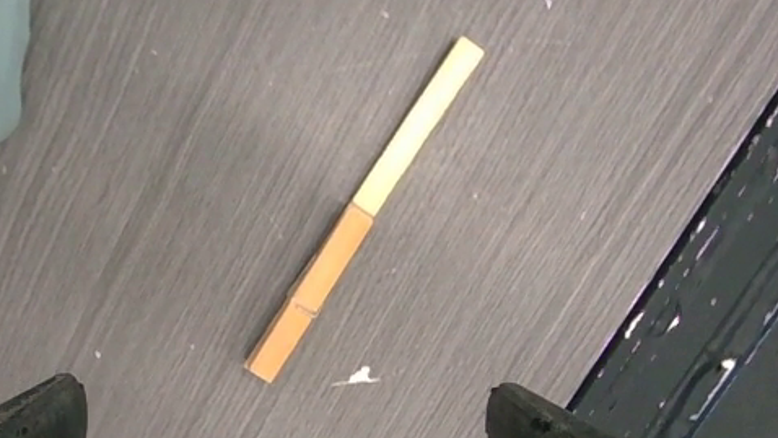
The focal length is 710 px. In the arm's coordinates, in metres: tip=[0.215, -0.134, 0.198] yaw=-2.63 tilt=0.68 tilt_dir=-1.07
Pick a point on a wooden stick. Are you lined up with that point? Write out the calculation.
Wooden stick: pixel (337, 253)
Spot straight below the gripper: (286, 269)
Offset right in the picture ≈ 0.024 m
Offset up in the picture ≈ 0.010 m
Picture right, in the arm's axes = (cos(yaw), sin(yaw)) = (cos(-2.63), sin(-2.63)) = (-0.872, -0.490)
Picture up, in the arm's axes = (-sin(yaw), cos(yaw)) = (0.490, -0.872)
Move = offset right · picture right + offset up · picture up = 0.024 · (-0.872, -0.490) + 0.010 · (0.490, -0.872) = (-0.016, -0.020) m
Target = tip + move = (0.215, -0.134) + (-0.016, -0.020) = (0.199, -0.154) m
Length of the move = √((-0.016)² + (-0.020)²) = 0.026 m
Lined up (within 0.02 m)? 0.026 ≥ 0.02, so no
